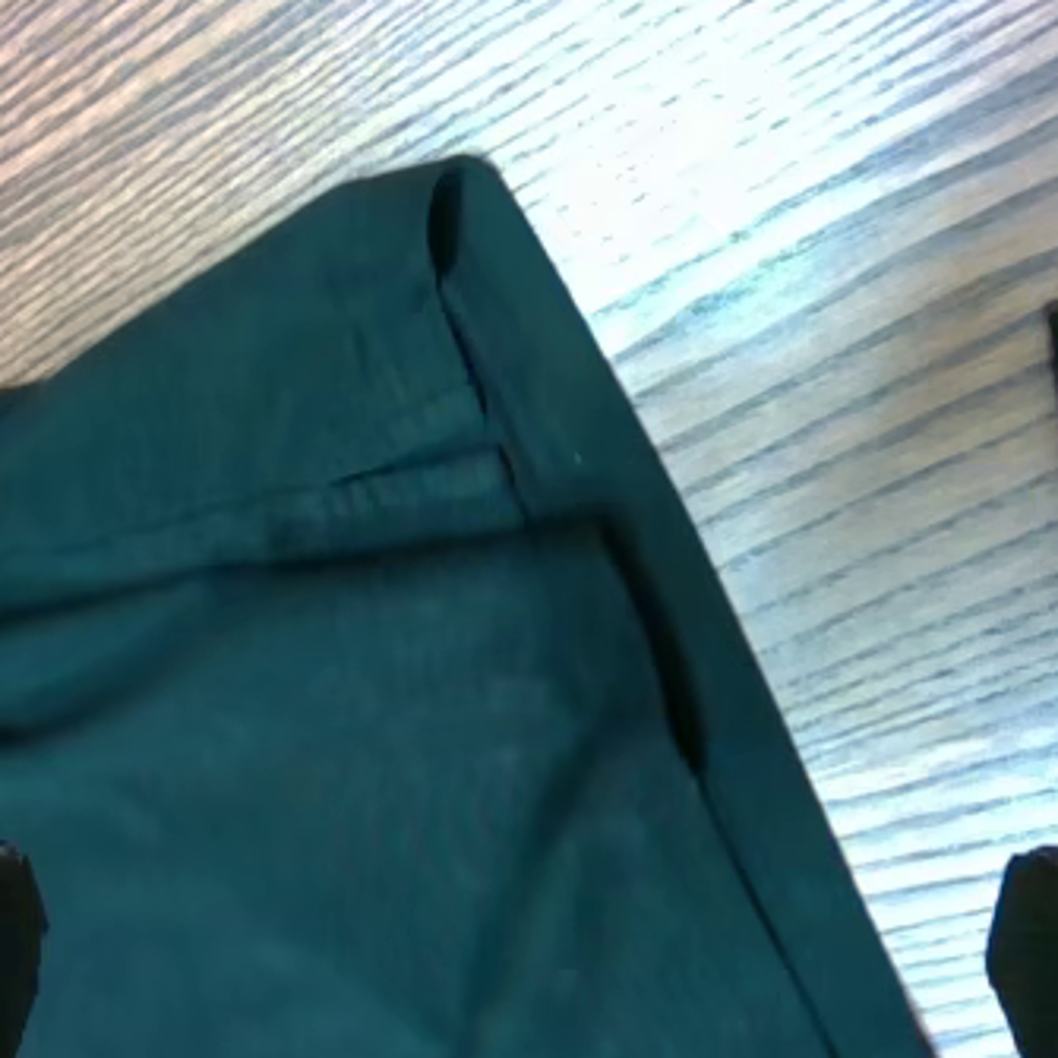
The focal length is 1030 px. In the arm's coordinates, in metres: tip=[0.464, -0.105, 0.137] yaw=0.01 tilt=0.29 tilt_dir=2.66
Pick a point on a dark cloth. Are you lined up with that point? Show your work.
Dark cloth: at (232, 617)
Spot straight below the gripper: (683, 506)
Error right in the picture ≈ -0.112 m
Error up in the picture ≈ -0.039 m
Picture right, in the arm's axes = (cos(yaw), sin(yaw)) = (cos(0.01), sin(0.01)) = (1.000, 0.010)
Picture up, in the arm's axes = (-sin(yaw), cos(yaw)) = (-0.010, 1.000)
Move = error right * picture right + error up * picture up = -0.112 * (1.000, 0.010) + (-0.039) * (-0.010, 1.000) = (-0.112, -0.040) m
New position = tip + move = (0.464, -0.105) + (-0.112, -0.040) = (0.352, -0.145) m
Distance to move = sqrt((-0.112)^2 + (-0.040)^2) = 0.119 m
Lined up (within 0.02 m)? 0.119 >= 0.02, so no
